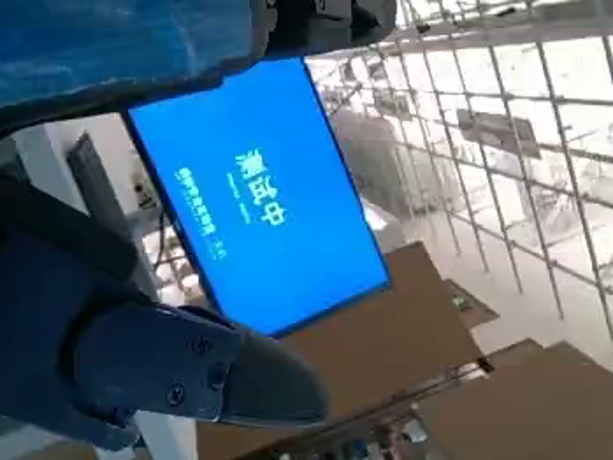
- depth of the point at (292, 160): 128 centimetres
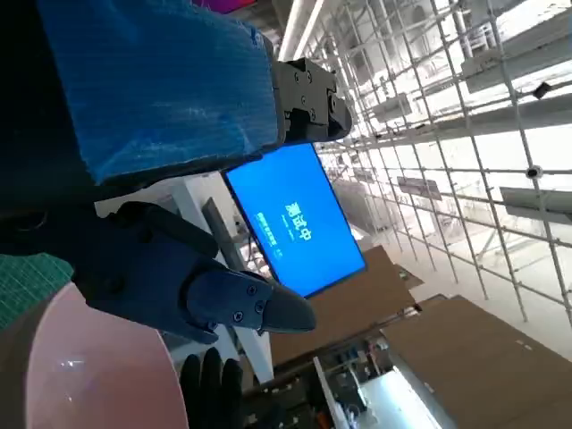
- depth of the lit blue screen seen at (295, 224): 130 centimetres
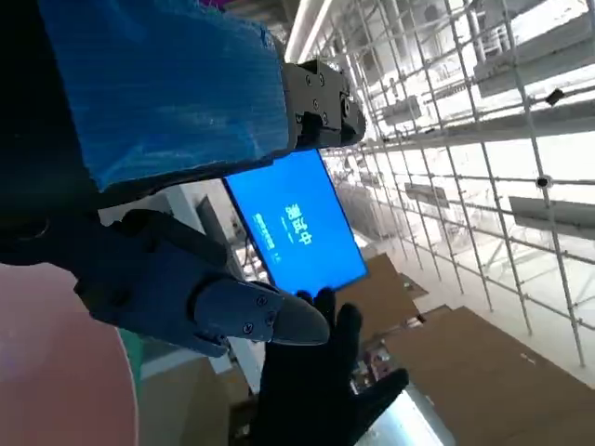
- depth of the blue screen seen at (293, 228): 128 centimetres
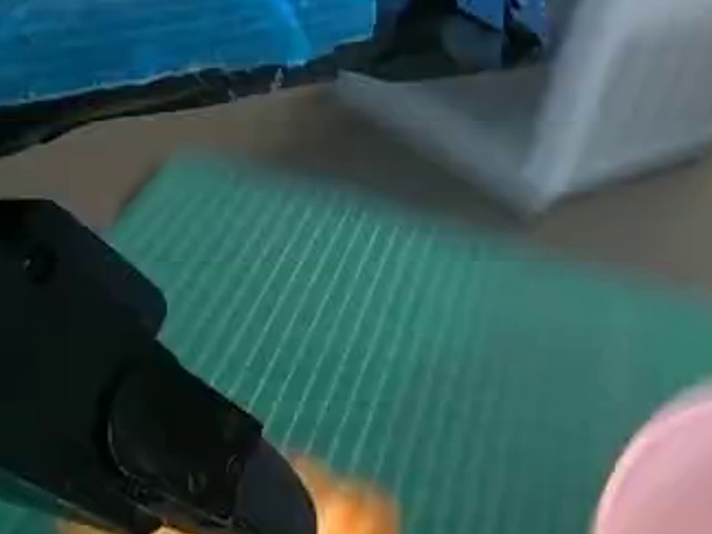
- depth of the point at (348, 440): 34 centimetres
